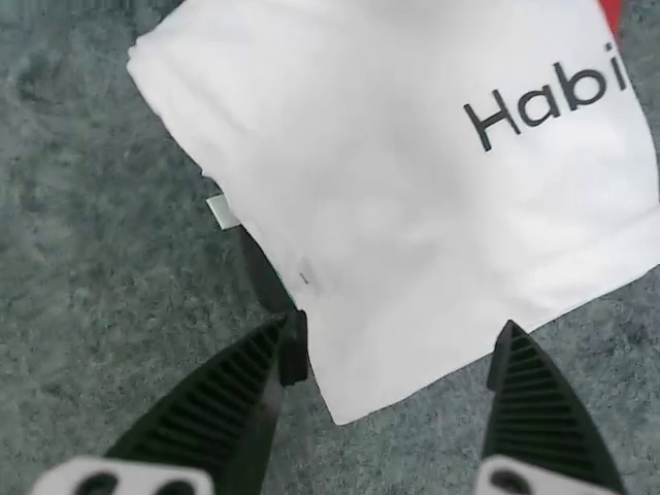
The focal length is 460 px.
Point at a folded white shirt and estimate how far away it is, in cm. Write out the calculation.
Position in the image: (413, 186)
Endpoints: (243, 225), (612, 36)
Size in the image = sqrt((612 - 243)**2 + (225 - 36)**2) = 415 px
True size ~ 14.5 cm
Depth = focal length * true size / size in the image = 460 * 14.5 / 415 = 16.1 cm
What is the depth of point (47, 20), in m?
0.197
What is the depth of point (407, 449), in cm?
23.1
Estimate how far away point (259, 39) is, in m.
0.157
